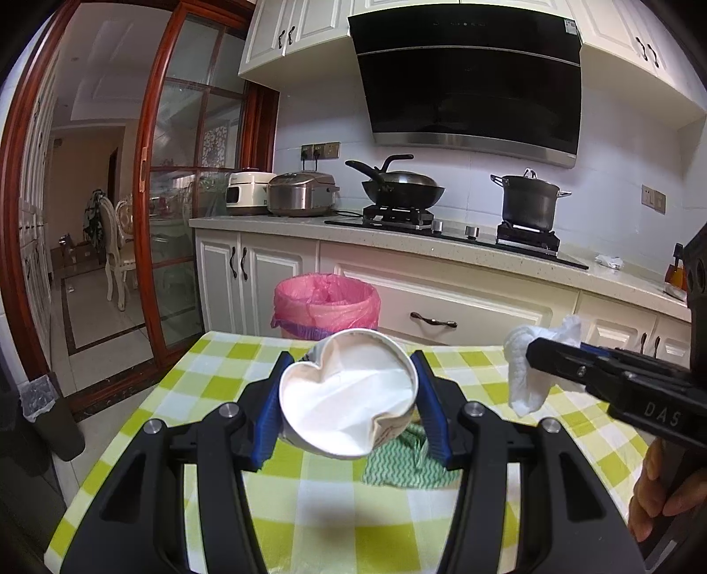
<question>Quick one: depth of the spot at pixel (132, 338)?
[A] 68.9 centimeters
[B] 146.8 centimeters
[C] 312.7 centimeters</question>
<answer>[B]</answer>
<question>distance the spot at pixel (335, 210) and the spot at pixel (465, 201)
[A] 39.9 centimeters
[B] 65.4 centimeters</question>
<answer>[B]</answer>
<question>Which sits further from the lens, the spot at pixel (465, 201) or the spot at pixel (492, 135)?
[A] the spot at pixel (465, 201)
[B] the spot at pixel (492, 135)</question>
<answer>[A]</answer>
<question>What's the distance to the spot at pixel (460, 223) from the camera position?
[A] 220.5 centimeters
[B] 113.2 centimeters</question>
<answer>[B]</answer>
<question>Report the point-to-point distance between the spot at pixel (215, 203) and the spot at pixel (132, 338).
[A] 115.1 centimeters
[B] 62.6 centimeters</question>
<answer>[A]</answer>
<question>Depth ordering question: the spot at pixel (393, 480) in front of the spot at pixel (215, 203) relative to the camera?
[A] Yes
[B] No</question>
<answer>[A]</answer>
<question>Tell me the distance from the viewpoint to the spot at pixel (335, 210).
[A] 214.1 centimeters
[B] 334.1 centimeters
[C] 521.4 centimeters
[D] 137.2 centimeters</question>
<answer>[D]</answer>
